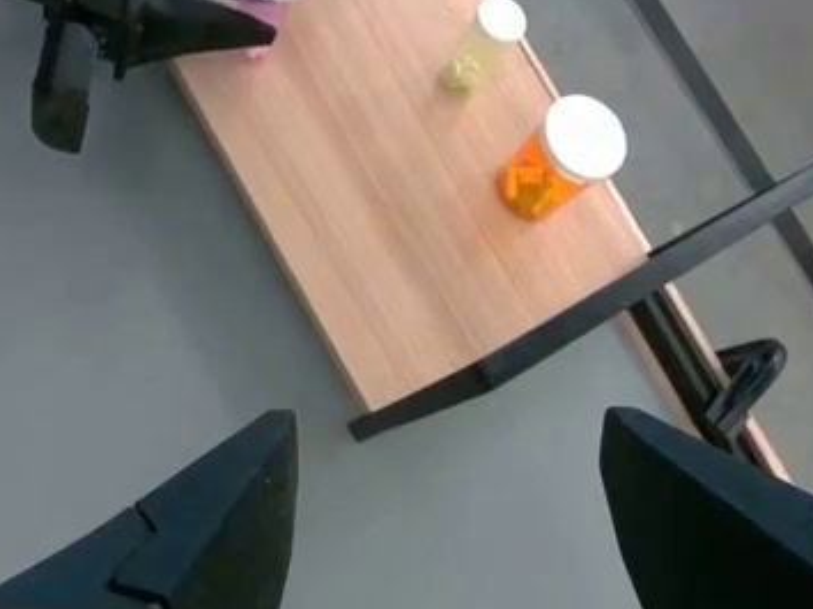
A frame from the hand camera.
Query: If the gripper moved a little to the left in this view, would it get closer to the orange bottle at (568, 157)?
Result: No
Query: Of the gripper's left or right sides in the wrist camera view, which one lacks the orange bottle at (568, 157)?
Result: Left
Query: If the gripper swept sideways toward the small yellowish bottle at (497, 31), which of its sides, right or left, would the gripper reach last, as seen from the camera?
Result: Right
